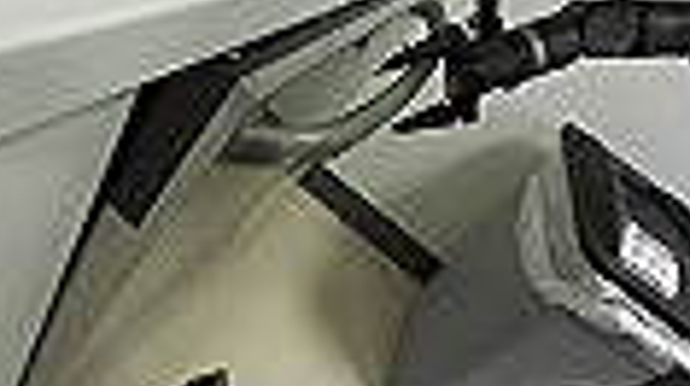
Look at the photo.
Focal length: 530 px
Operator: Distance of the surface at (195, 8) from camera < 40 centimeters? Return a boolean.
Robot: true
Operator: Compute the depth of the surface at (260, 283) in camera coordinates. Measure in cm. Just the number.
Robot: 131.4
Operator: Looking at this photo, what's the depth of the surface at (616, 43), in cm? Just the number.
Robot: 60.8
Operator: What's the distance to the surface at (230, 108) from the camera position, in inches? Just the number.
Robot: 11.6
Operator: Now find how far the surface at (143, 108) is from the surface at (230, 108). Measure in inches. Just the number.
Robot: 2.1
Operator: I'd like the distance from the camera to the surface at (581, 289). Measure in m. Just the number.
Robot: 0.863
